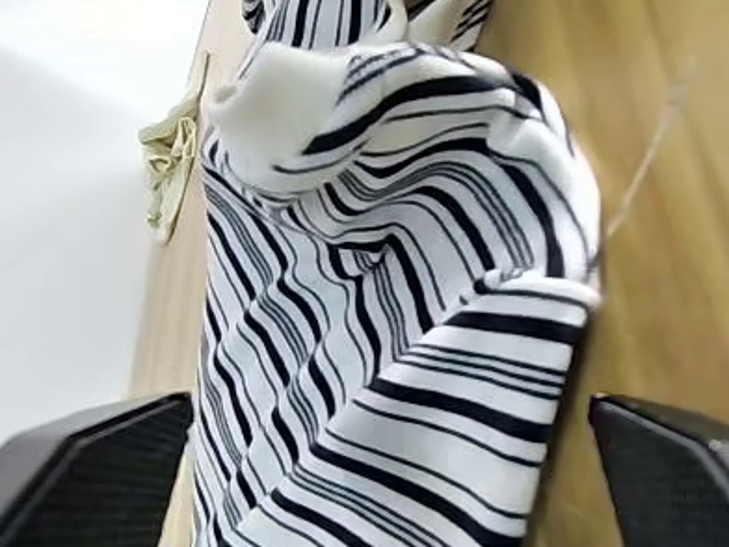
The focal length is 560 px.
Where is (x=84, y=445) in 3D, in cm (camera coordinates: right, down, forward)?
(-3.4, 2.1, 6.8)

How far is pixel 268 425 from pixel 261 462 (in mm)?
15

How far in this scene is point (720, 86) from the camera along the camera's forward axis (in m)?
0.113

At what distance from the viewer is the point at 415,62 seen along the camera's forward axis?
0.415ft

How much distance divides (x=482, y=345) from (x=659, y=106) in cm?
6.3

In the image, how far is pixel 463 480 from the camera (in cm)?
12.2

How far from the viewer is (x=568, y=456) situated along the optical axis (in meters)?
0.118

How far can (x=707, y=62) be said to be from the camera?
0.117m

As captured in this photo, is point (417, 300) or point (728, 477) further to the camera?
point (417, 300)

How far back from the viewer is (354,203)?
0.162 metres

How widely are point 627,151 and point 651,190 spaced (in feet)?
0.041

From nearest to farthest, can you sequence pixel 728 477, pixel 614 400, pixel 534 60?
1. pixel 728 477
2. pixel 614 400
3. pixel 534 60

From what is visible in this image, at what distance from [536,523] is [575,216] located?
69 mm

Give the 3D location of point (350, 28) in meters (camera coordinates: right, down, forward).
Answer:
(-0.005, -0.085, 0.210)

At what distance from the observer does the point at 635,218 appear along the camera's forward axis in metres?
0.120

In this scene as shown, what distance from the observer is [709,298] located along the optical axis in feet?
0.335

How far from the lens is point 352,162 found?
0.478ft

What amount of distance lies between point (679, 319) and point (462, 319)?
4.5cm

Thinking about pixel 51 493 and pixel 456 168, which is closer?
pixel 51 493

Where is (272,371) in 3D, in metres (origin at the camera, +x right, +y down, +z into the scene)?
(-0.038, 0.041, 0.231)

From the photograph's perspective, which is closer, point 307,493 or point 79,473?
point 79,473

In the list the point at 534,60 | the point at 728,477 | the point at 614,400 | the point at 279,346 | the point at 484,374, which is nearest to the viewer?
the point at 728,477

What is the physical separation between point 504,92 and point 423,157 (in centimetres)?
2.4
